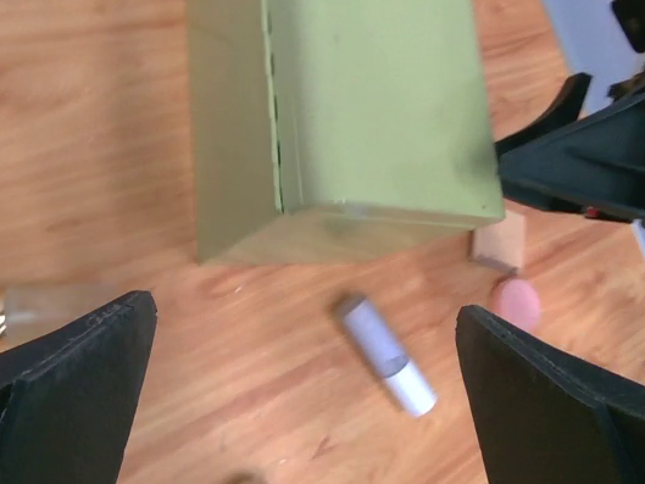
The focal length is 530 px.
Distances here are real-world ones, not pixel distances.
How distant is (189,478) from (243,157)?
240mm

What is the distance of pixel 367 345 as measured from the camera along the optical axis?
44.7cm

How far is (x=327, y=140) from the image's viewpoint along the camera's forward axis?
0.260 m

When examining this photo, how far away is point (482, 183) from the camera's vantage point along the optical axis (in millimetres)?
306

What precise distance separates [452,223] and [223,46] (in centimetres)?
18.9

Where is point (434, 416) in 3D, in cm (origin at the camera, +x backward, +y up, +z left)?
(-49.0, -16.2, -10.4)

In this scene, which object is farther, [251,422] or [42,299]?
[251,422]

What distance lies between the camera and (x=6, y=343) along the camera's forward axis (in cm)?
34.0

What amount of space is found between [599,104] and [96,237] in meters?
0.686

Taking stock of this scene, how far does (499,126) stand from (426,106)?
0.342m

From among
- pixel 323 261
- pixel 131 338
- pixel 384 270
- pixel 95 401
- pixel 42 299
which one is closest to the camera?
pixel 95 401

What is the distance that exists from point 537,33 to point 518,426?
68.0cm

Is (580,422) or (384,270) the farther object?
(384,270)

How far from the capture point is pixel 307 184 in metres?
0.256

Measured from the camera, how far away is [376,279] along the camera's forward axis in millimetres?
490

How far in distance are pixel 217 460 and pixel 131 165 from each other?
236 millimetres

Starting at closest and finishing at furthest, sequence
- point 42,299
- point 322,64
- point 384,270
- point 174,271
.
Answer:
point 322,64 < point 42,299 < point 174,271 < point 384,270

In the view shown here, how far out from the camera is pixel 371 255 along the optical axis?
16.43 inches

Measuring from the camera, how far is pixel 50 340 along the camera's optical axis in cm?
10.3

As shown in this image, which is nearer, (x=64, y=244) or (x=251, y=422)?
(x=64, y=244)

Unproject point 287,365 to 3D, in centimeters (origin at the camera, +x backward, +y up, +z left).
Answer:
(-43.4, -10.2, 3.0)

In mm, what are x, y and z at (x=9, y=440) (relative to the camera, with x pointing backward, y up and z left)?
(-76, -30, 47)

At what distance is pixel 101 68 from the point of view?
411mm
